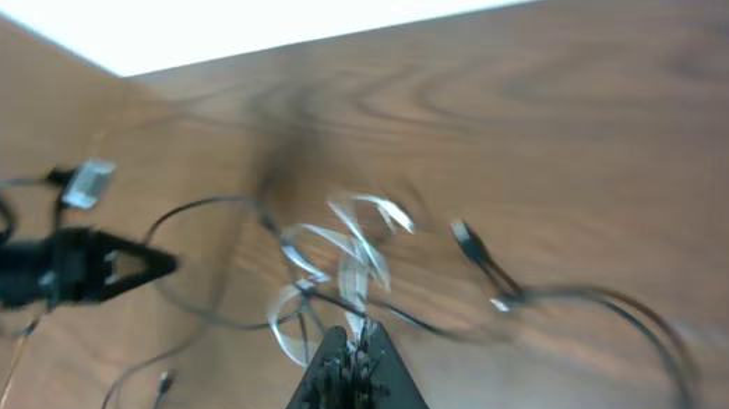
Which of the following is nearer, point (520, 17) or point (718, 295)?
point (718, 295)

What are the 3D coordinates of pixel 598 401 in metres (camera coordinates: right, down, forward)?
(0.174, 0.147, 0.344)

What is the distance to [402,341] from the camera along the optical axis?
0.443 m

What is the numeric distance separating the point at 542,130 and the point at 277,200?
33.5 centimetres

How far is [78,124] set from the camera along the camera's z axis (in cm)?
95.0

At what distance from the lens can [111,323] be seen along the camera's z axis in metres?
0.738

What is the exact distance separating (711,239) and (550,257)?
0.109 m

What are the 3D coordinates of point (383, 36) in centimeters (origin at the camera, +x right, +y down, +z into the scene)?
(2.4, -21.4, 58.1)

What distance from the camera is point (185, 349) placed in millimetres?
615

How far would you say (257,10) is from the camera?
0.619 metres

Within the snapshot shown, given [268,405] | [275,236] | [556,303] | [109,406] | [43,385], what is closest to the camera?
[556,303]

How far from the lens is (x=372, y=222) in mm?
505

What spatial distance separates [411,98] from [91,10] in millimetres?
595

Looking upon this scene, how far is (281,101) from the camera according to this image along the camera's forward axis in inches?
25.90

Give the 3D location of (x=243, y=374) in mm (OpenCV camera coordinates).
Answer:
(-147, 207, 542)

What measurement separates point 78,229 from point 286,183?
268 millimetres

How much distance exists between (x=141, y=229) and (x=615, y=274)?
71.0 centimetres

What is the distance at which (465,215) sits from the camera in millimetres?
447

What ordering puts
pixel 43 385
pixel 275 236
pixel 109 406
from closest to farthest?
pixel 275 236
pixel 109 406
pixel 43 385

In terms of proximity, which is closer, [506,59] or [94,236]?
[94,236]

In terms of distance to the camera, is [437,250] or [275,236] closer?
[437,250]

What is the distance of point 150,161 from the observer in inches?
32.35

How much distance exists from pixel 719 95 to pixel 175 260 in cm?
48.9
